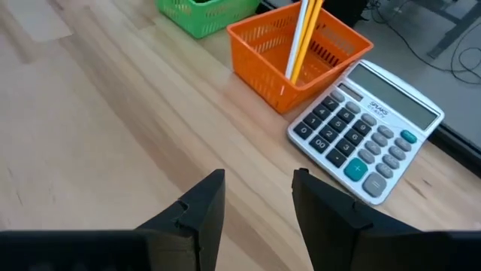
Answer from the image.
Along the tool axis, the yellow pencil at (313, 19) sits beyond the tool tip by 24.9 centimeters.
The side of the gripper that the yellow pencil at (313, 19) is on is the right.
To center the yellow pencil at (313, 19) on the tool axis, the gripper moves 8.5 centimeters right and 8.6 centimeters up.
